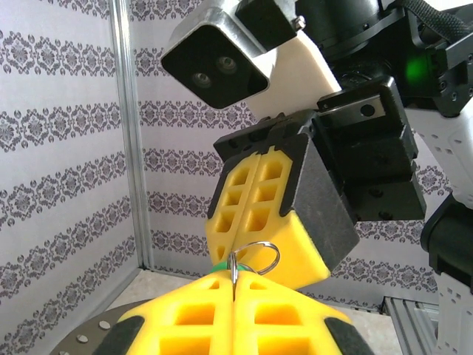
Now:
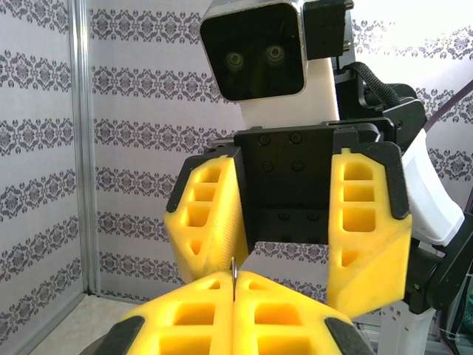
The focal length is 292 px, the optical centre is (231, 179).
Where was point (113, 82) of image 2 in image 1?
[154, 63]
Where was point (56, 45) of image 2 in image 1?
[99, 31]
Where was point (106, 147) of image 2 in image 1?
[151, 128]
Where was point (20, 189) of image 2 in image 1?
[77, 171]
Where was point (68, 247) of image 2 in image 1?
[122, 225]
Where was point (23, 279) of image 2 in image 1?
[86, 254]
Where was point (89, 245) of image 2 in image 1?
[141, 224]
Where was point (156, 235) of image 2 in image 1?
[203, 213]
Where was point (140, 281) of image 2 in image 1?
[190, 257]
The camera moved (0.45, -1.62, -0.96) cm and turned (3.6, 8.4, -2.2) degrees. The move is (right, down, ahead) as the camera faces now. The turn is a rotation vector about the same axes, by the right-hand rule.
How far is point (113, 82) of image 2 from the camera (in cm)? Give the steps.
In image 1: (154, 63)
Lens distortion: small
Corrected for the turn = (154, 63) rotated by (-3.6, -8.4, 2.2) degrees = (113, 75)
Disparity in y = 75 − 82 = -7 px, too small to triangulate
Depth ≈ 76.0 cm
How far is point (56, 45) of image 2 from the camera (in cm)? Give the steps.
In image 1: (99, 31)
Lens distortion: small
Corrected for the turn = (99, 31) rotated by (-3.6, -8.4, 2.2) degrees = (55, 37)
Disparity in y = 37 − 45 = -8 px, too small to triangulate
Depth ≈ 68.3 cm
